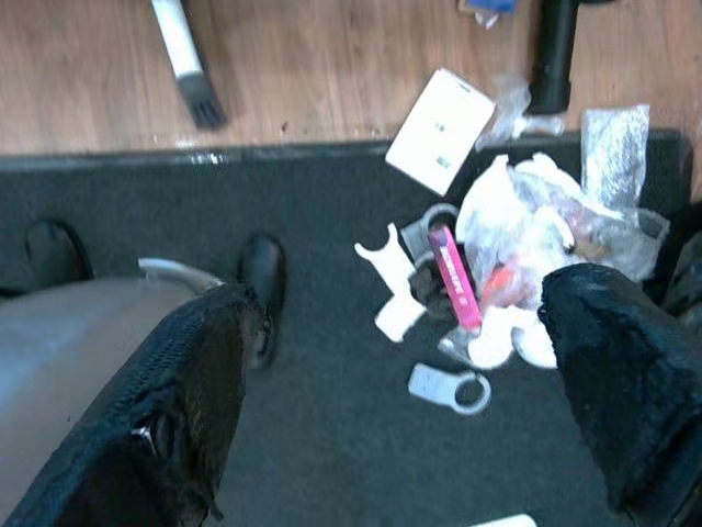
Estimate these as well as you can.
Q1. how far away is pixel 331,383 from the camera in this shot
[millimeters]
A1. 711

Q2. From where this photo was taken, how far away is the white card at 442,130 (millimeters)?
A2. 631

Q3. Guess how far the pink stick at 453,278 is from the lens. [millimeters]
A3. 607

Q4. Compute the depth of pixel 366,53 in camera coordinates. [millimeters]
A4. 634

Q5. camera to pixel 114,178 distance pls
[millimeters]
A5. 648

Q6. Find the distance between pixel 158,189 and the camera. [millimeters]
A6. 656

Q7. For the log: distance between the white card at 442,130 and the pink stick at 453,278 (millimeters)?
A7. 211

